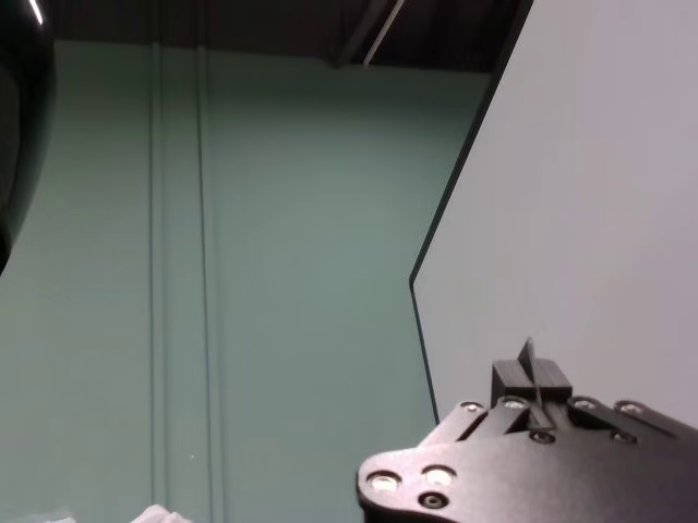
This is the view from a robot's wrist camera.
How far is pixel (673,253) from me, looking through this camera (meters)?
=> 0.36 meters
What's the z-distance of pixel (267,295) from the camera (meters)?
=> 1.65 meters
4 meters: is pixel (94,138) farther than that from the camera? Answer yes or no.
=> no
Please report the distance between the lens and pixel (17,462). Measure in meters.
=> 1.36 meters
